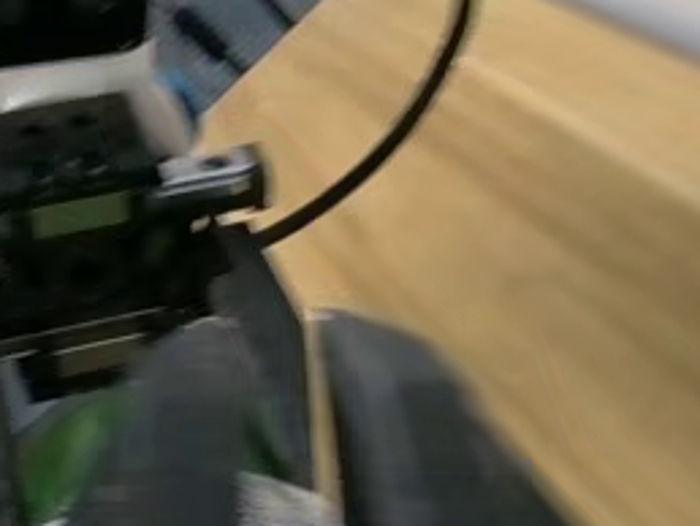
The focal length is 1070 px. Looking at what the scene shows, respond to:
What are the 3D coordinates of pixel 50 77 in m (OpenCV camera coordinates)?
(-0.060, -0.037, 0.205)

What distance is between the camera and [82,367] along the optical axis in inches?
8.13

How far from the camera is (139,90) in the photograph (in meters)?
0.217

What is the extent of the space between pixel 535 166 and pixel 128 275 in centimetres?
31.9

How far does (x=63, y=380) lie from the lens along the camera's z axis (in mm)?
204

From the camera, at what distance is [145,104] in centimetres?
21.7

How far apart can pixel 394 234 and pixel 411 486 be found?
44.7 centimetres

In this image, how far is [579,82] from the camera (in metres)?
0.514

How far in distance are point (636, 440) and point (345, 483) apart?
0.327m

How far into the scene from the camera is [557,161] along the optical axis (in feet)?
1.612

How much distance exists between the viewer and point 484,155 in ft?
1.703

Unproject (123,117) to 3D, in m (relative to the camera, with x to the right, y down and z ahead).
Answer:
(-0.046, -0.029, 0.210)

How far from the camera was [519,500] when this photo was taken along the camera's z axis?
0.075 m

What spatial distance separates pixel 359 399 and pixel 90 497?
0.022 m

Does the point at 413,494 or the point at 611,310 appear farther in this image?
the point at 611,310

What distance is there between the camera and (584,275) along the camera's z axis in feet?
1.459

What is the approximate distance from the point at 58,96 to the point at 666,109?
33.0 centimetres

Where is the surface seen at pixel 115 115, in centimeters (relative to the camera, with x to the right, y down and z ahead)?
(-4.8, -3.0, 21.1)
